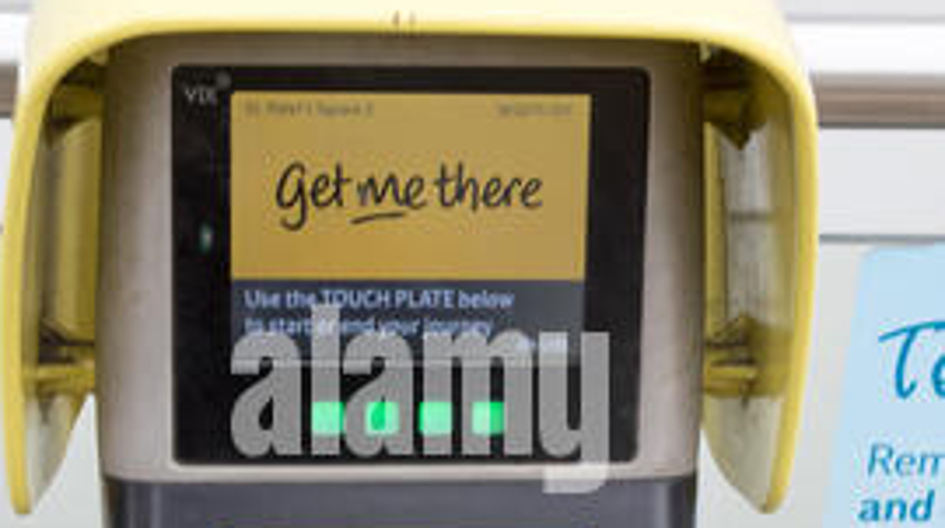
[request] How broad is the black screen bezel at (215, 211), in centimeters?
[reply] About 17.4 cm.
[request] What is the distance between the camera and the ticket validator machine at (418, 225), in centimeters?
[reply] About 105.2 cm.
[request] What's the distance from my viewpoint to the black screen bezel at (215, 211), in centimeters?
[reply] About 104.8 cm.
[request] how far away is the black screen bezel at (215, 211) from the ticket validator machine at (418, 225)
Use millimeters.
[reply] About 74 mm.
